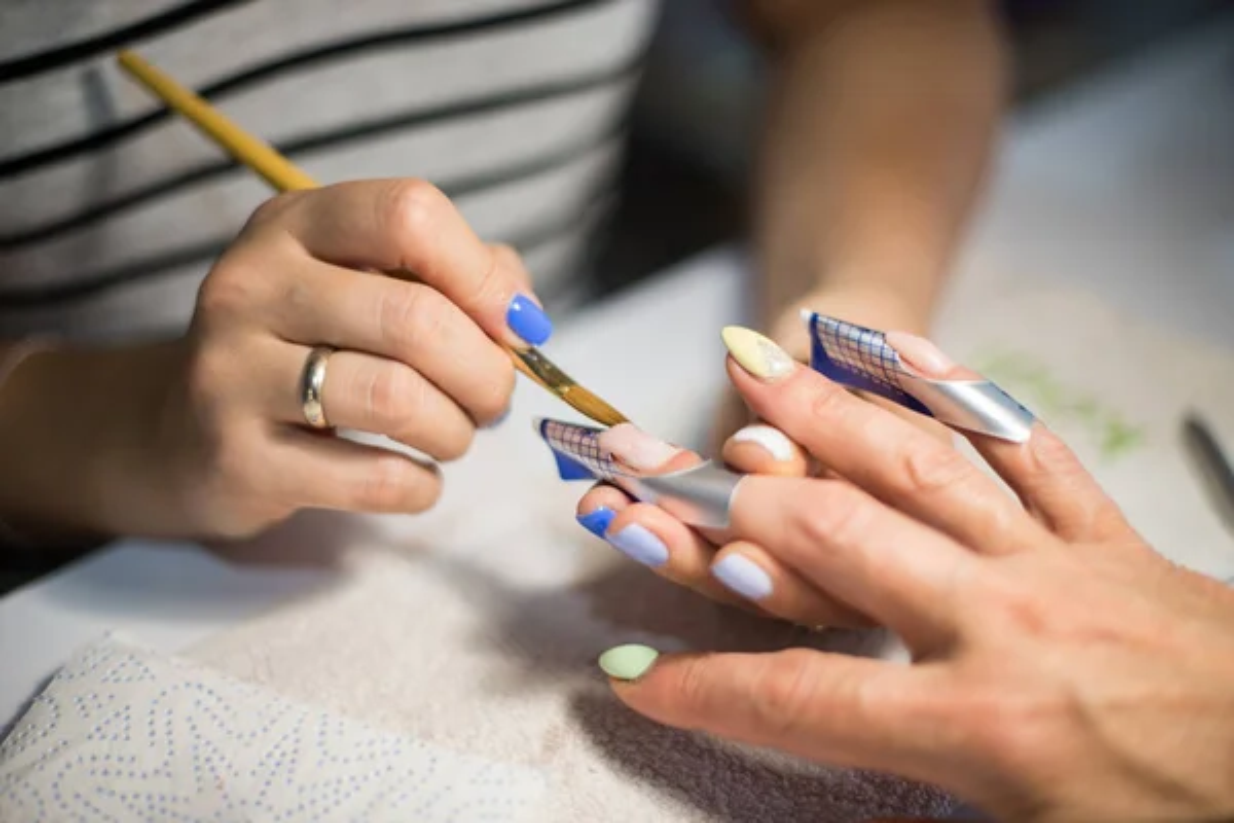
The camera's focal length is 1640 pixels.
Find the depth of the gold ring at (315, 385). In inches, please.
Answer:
13.7 inches.
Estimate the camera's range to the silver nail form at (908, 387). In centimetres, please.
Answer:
34.6 centimetres.
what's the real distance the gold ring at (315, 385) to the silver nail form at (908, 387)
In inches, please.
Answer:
4.9 inches.
